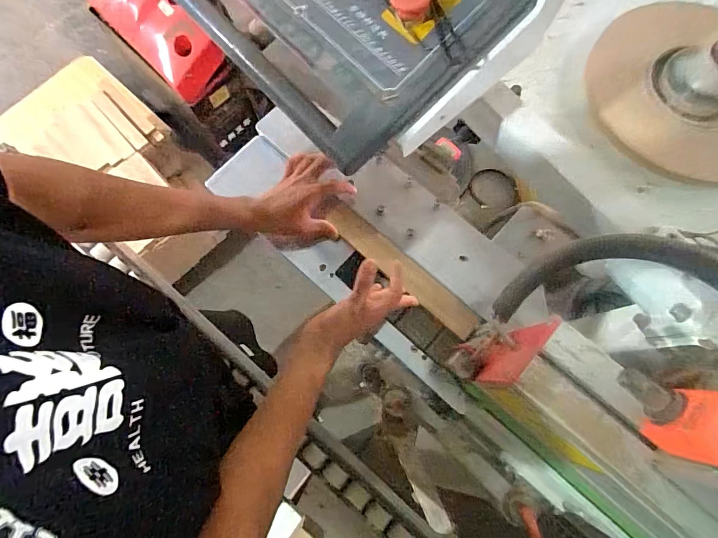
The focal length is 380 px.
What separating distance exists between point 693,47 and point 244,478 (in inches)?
40.33

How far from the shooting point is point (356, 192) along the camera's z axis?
0.636 m

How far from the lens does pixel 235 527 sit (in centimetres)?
36.9

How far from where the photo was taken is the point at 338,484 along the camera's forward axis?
57.0 centimetres

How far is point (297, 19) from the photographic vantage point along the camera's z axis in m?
0.390

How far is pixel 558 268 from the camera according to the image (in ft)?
1.477

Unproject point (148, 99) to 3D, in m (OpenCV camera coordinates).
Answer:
(-0.975, -0.786, 1.776)

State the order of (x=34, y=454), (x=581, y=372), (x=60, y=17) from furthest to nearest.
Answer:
(x=60, y=17), (x=581, y=372), (x=34, y=454)

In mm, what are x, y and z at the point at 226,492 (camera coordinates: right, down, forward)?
(-136, 228, 392)

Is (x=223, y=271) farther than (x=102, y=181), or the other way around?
(x=223, y=271)

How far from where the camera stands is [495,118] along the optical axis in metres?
0.493

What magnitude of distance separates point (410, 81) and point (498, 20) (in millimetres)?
103

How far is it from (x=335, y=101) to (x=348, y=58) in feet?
0.138

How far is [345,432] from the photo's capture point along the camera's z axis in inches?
57.25

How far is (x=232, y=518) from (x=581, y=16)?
1.032m

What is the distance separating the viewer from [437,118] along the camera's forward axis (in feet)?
1.280

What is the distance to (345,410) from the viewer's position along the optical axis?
4.864ft

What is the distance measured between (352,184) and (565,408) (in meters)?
0.436

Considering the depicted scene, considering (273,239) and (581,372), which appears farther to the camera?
(273,239)

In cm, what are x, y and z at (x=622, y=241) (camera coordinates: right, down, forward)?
(28.7, -3.0, 41.7)

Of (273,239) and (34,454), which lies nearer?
(34,454)

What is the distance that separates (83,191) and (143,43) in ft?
3.760

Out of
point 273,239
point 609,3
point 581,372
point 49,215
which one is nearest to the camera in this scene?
point 581,372
